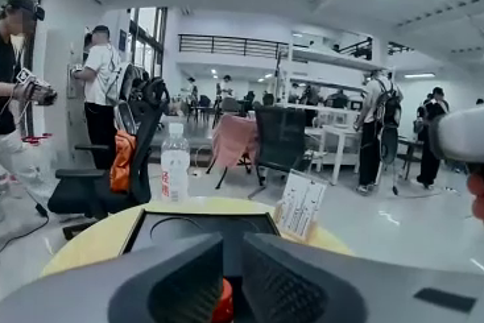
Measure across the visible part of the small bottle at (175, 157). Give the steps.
True size ≈ 17.3 cm
Opposite edges: (175, 123), (175, 202)
Apparent size = 202 - 123 = 79 px
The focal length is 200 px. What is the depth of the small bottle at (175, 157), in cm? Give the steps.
Depth = focal length * true size / apparent size = 200 * 17.3 / 79 = 43.8 cm
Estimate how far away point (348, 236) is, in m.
1.483
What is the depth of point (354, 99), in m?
2.932
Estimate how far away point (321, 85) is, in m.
2.948
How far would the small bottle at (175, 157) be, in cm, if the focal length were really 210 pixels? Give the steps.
Depth = focal length * true size / apparent size = 210 * 17.3 / 79 = 46.0 cm
